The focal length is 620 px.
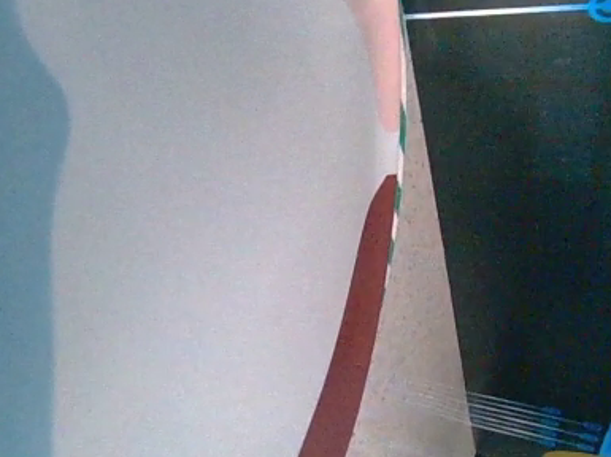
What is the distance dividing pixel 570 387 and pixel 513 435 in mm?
196

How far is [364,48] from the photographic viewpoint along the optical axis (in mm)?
242

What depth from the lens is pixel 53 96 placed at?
0.356 ft

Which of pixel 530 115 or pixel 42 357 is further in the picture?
pixel 530 115

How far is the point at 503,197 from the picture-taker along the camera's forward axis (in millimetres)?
395

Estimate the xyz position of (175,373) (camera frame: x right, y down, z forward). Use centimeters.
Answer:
(-3.3, 3.7, 15.3)

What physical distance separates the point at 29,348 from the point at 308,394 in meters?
0.142

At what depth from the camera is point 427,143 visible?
37.4cm

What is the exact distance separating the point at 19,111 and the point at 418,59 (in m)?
0.254

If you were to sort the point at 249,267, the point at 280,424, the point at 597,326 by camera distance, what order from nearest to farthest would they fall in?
the point at 249,267, the point at 280,424, the point at 597,326

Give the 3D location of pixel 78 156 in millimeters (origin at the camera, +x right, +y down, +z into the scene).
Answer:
(-44, -14, 116)

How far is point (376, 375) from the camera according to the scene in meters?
0.351

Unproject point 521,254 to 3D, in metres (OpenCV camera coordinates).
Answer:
(0.147, 0.019, 0.442)

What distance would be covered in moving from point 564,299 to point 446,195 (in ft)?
0.450

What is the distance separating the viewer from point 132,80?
0.420 feet

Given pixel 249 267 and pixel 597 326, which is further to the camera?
pixel 597 326

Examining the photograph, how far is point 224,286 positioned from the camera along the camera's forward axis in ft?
0.562

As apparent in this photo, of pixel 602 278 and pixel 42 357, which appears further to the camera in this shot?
pixel 602 278

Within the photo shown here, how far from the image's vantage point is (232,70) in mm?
163

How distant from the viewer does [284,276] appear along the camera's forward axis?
206 millimetres

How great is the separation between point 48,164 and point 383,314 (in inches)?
10.07

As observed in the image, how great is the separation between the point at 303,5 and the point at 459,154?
20.3 cm

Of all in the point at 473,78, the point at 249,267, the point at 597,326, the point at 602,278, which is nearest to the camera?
the point at 249,267
